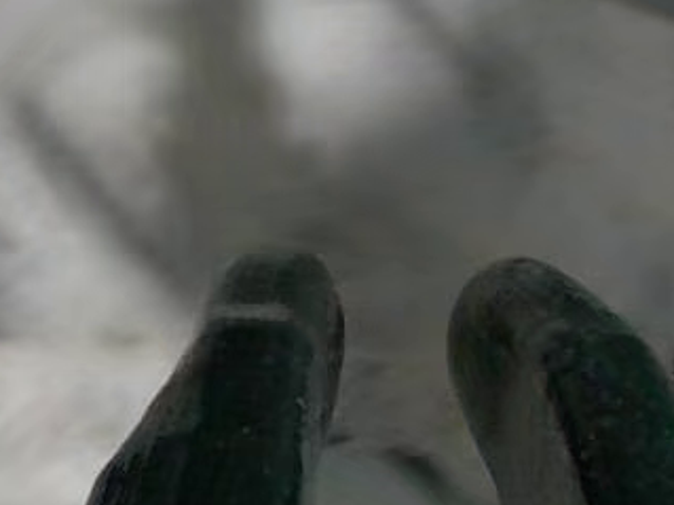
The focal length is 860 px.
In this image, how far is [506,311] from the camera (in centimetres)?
8.6

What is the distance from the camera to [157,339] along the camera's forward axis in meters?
0.637

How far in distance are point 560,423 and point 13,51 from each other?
25.73 inches

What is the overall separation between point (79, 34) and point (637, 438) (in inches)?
25.51

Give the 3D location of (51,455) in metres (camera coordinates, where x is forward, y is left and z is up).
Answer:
(0.625, 0.206, -0.146)

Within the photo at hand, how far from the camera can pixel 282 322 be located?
0.075 metres

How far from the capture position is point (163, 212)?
2.112ft

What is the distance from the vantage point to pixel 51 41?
64.5 centimetres

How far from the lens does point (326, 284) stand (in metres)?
0.094

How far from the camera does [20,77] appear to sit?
25.30 inches

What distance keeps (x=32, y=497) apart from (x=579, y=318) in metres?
0.619

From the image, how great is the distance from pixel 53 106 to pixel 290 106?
178mm

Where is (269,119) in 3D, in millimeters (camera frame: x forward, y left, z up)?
(653, 51, 101)

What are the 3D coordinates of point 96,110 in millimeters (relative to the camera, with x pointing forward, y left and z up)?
(645, 182, 107)

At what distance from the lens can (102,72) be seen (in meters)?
0.646

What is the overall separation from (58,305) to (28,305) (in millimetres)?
21

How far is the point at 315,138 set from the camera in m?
0.655

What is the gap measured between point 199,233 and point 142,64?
0.136 metres
